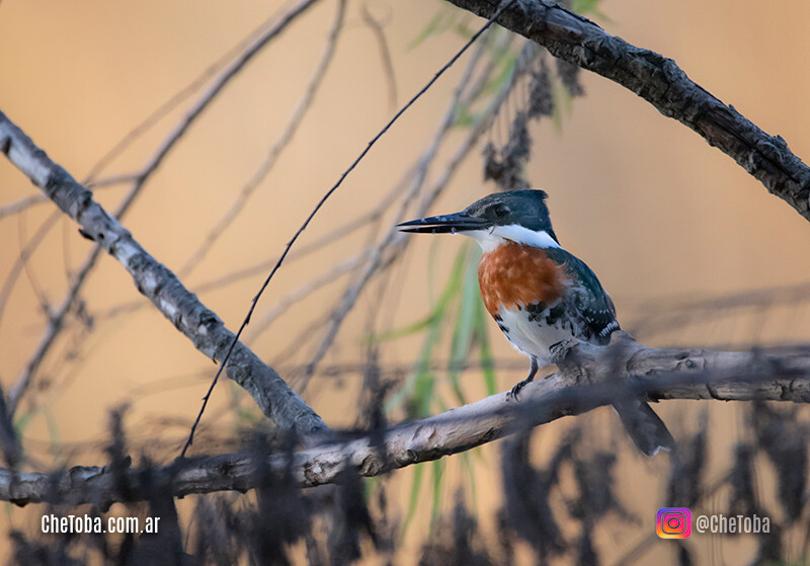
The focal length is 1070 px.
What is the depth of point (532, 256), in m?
0.51
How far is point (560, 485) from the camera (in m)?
0.34
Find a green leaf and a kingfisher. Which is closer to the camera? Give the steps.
Green leaf: pixel (464, 320), depth ≈ 60.5 cm
Kingfisher: pixel (540, 292), depth ≈ 49.9 cm
Depths: 49.9 < 60.5
Closer: kingfisher
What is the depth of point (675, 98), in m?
0.41
